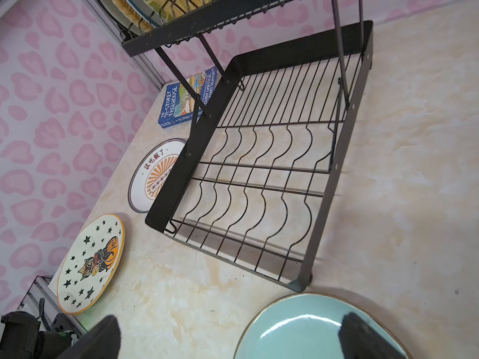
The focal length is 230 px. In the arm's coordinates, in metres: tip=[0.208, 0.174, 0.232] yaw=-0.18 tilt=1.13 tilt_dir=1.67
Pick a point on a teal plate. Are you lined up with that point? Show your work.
Teal plate: pixel (290, 344)
Where the gripper would land if lowered straight down: (322, 345)
Gap right in the image ≈ -0.036 m
Gap up in the image ≈ 0.002 m
Image right, in the arm's axes = (cos(yaw), sin(yaw)) = (cos(-0.18), sin(-0.18)) = (0.984, -0.179)
Image up, in the arm's axes = (-sin(yaw), cos(yaw)) = (0.179, 0.984)
Move = gap right * image right + gap up * image up = -0.036 * (0.984, -0.179) + 0.002 * (0.179, 0.984) = (-0.035, 0.008) m
New position = tip + move = (0.208, 0.174) + (-0.035, 0.008) = (0.173, 0.182) m
Length of the move = sqrt((-0.035)^2 + 0.008^2) = 0.036 m
Lined up (within 0.02 m)? 0.036 >= 0.02, so no
